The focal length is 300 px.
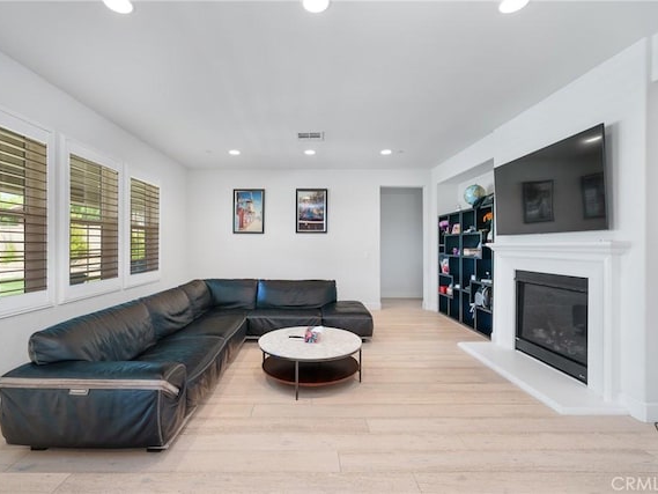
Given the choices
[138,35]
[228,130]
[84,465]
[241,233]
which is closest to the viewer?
[84,465]

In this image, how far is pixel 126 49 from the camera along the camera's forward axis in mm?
2115

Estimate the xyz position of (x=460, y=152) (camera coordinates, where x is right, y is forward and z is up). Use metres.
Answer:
(2.01, 4.72, 1.45)

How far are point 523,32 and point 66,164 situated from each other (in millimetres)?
3855

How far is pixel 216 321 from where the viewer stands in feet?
11.4

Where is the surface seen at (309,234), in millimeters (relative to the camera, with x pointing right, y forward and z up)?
(-389, 5731, 241)

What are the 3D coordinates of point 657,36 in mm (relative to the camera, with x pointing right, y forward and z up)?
(2226, 2150, 1431)

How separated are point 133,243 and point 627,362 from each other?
512cm

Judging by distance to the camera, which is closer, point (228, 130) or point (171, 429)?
point (171, 429)

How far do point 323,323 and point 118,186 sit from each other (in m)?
3.03

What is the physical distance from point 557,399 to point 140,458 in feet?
9.76

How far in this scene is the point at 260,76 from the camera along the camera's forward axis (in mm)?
2509

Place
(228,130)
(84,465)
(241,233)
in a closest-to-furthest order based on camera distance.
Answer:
(84,465) → (228,130) → (241,233)

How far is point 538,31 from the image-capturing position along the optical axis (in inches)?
80.7

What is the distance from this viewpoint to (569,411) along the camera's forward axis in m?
2.31

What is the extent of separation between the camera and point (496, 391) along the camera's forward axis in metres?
2.67

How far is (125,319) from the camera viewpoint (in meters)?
2.47

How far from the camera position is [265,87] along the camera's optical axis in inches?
105

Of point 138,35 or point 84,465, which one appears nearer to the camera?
point 84,465

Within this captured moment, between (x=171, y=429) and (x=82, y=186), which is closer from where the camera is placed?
(x=171, y=429)

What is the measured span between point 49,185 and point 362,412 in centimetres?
325

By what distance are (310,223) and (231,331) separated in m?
2.93

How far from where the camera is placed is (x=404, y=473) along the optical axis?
1696mm
